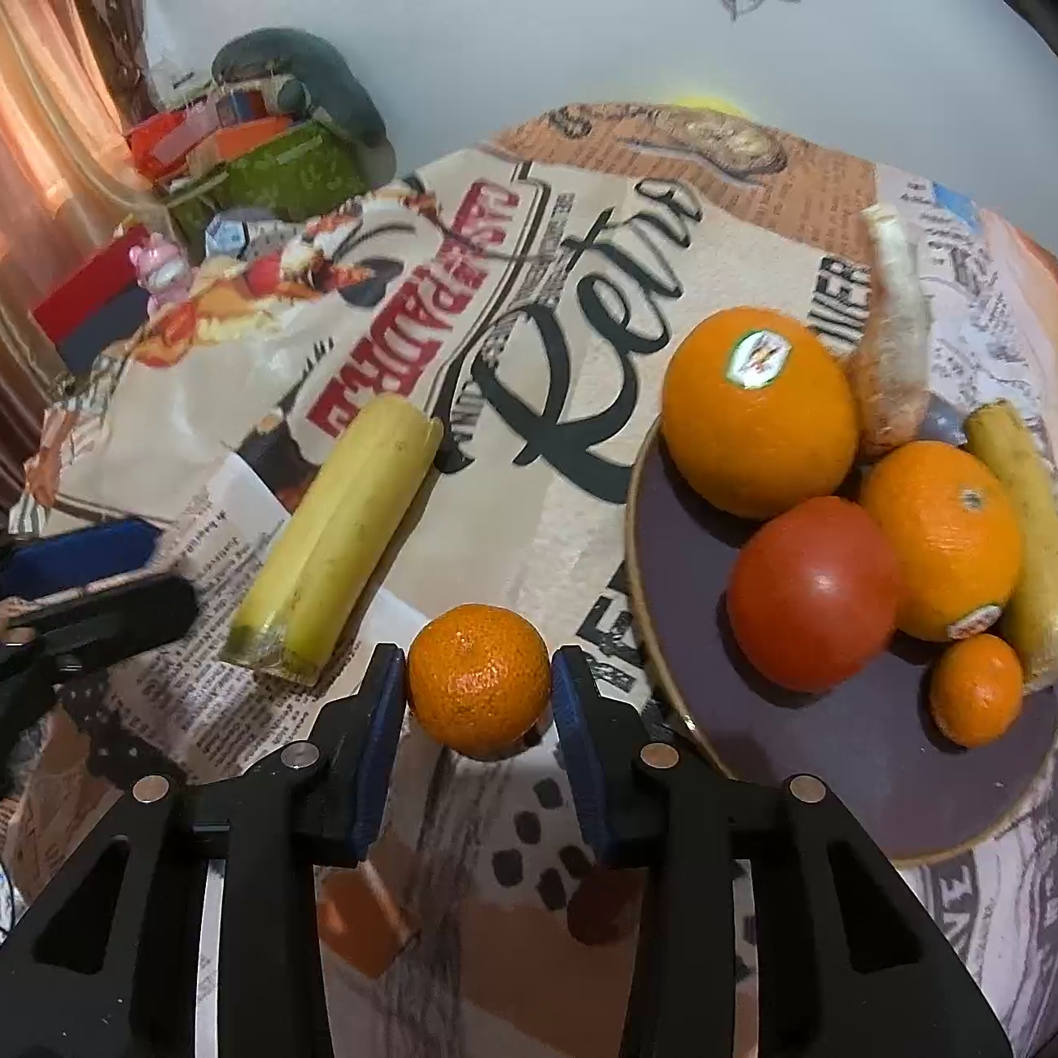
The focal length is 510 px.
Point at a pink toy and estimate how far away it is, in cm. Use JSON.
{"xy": [159, 261], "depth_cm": 61.7}
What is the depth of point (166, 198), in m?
1.02
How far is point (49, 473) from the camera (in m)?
0.41
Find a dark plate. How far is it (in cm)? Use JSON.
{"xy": [684, 530], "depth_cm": 14.6}
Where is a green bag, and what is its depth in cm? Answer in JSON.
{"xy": [281, 176], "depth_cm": 100.8}
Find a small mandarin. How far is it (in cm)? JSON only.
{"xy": [478, 680], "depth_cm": 10.9}
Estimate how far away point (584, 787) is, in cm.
7.9
